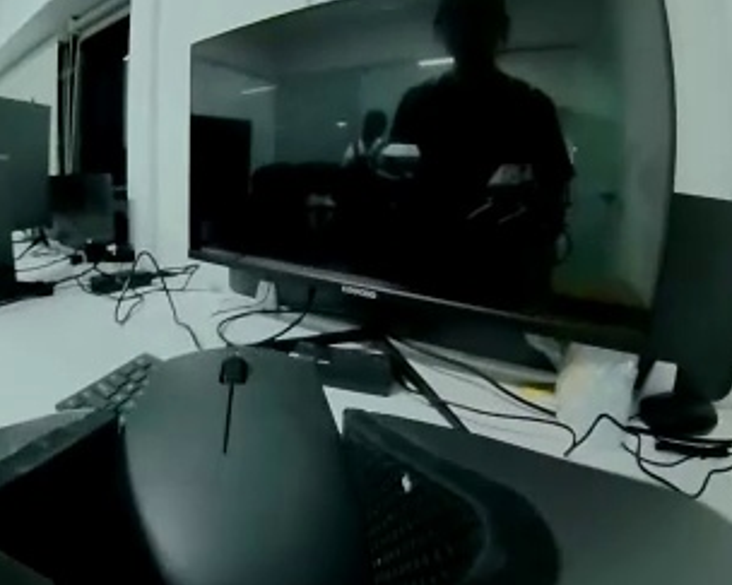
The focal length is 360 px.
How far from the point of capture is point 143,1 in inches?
26.14

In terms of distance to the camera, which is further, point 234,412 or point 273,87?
point 273,87

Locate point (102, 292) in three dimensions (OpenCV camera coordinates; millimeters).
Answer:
(-518, 15, 601)

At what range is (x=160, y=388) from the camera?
9.2 centimetres

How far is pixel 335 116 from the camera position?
411 millimetres

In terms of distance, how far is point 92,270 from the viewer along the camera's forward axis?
680 millimetres

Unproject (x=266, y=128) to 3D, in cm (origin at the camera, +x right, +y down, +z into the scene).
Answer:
(-12.4, -22.1, 44.8)

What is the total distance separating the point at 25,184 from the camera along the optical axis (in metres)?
0.574

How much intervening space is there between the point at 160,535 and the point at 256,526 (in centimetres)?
2.0

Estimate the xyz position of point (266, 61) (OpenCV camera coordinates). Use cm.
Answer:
(-11.5, -31.1, 42.0)

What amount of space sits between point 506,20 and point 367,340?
424 mm

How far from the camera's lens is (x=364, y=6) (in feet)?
1.176

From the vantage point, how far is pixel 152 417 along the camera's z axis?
0.276 ft

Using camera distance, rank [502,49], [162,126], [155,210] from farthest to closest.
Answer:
1. [155,210]
2. [162,126]
3. [502,49]

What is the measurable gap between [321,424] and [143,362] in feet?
1.205

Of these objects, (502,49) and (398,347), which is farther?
(398,347)

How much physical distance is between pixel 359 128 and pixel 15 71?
241.9 cm

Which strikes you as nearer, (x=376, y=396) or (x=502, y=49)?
(x=502, y=49)

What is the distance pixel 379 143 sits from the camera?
402 millimetres

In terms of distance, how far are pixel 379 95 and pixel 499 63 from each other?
0.131m

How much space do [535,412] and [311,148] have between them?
40.9cm

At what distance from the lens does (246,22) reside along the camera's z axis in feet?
2.079

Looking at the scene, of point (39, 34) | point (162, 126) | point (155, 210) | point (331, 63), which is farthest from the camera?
point (39, 34)
